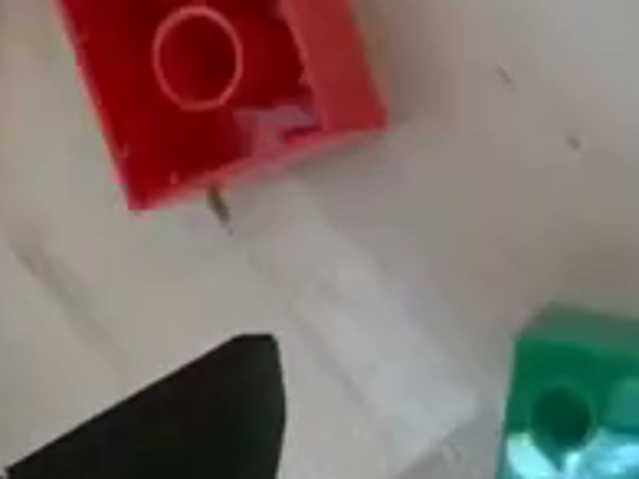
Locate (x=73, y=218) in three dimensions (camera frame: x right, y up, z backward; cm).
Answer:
(-3.8, 0.4, -17.7)

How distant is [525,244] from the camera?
14.7 cm

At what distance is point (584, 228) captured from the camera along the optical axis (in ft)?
0.47

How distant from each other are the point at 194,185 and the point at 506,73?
45mm

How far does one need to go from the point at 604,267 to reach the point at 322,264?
1.66 inches

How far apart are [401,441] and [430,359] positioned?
0.01 m

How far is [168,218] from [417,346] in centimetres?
4.4

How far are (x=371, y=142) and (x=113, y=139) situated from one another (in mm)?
36

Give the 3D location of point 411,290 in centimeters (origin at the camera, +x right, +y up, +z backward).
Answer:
(1.4, -0.7, -15.5)

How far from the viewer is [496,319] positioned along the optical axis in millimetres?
150

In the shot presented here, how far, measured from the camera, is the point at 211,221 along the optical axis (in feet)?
0.55

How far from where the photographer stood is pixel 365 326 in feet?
0.52

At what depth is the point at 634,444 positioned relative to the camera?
12.7 centimetres

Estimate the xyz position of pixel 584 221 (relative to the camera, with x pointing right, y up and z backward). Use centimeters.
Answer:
(3.7, 0.2, -14.3)

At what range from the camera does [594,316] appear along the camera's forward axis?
142 mm

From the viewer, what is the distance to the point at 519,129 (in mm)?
145

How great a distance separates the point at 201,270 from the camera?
6.64 inches

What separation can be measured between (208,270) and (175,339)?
1.3 cm
